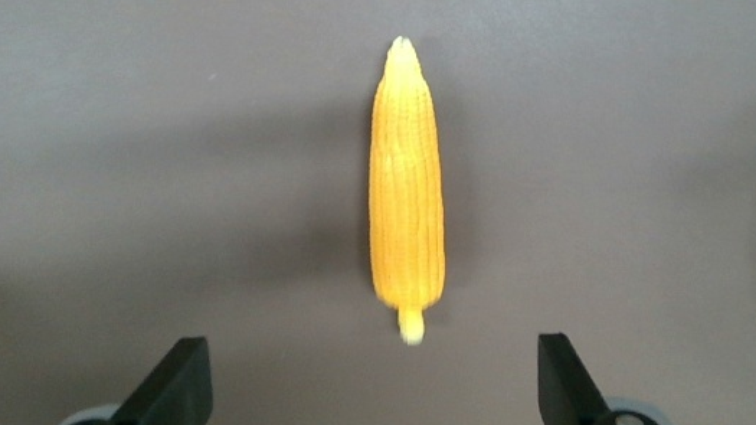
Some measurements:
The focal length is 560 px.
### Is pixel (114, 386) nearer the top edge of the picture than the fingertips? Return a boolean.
false

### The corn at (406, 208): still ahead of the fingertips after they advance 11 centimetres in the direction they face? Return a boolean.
true

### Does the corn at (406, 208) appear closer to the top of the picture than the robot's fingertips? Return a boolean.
true

